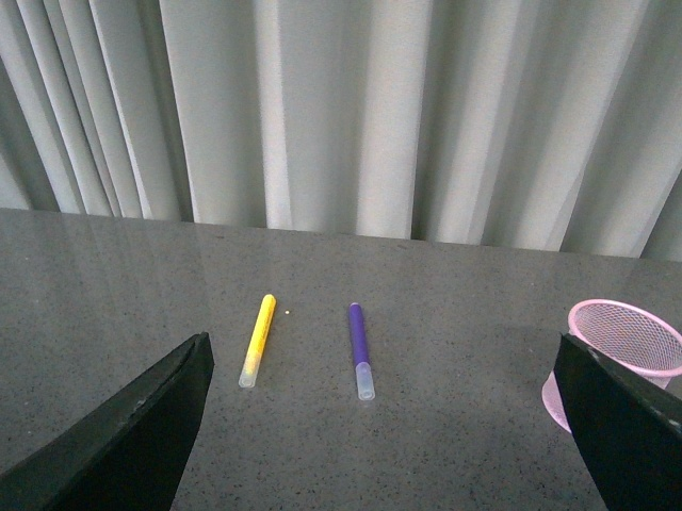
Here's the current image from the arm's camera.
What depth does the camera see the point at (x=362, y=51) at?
Around 55.6 centimeters.

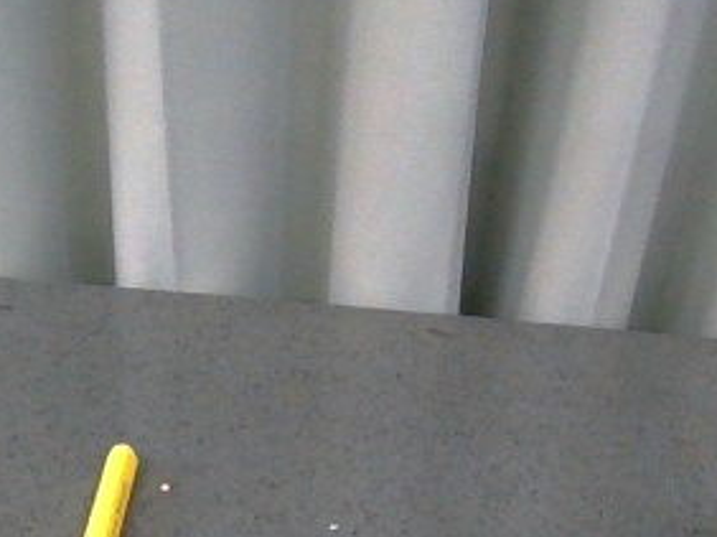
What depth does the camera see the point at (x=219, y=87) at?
Around 62.6 centimeters.

